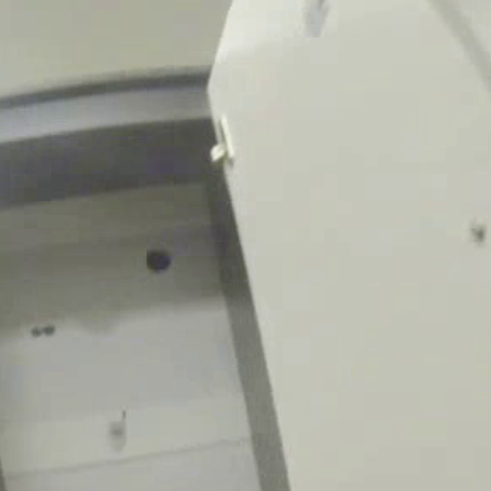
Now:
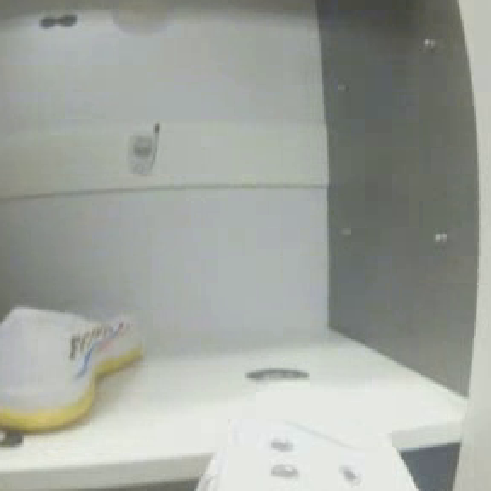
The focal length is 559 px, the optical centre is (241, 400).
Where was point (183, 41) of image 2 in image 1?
[131, 343]
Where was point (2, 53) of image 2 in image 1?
[9, 360]
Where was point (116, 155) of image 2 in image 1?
[100, 438]
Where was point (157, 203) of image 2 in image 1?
[132, 466]
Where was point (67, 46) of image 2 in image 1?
[52, 352]
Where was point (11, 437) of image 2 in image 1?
out of view
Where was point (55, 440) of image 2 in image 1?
out of view
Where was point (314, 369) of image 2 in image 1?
out of view
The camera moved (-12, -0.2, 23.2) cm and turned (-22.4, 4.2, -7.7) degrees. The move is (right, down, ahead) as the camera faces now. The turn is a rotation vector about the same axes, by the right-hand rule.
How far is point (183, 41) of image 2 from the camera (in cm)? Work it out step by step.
Match in image 1: (131, 343)
Lens distortion: too large to triangulate
Estimated depth ≈ 43.0 cm
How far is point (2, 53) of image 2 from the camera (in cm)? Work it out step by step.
Match in image 1: (9, 360)
Lens distortion: too large to triangulate
Estimated depth ≈ 39.6 cm
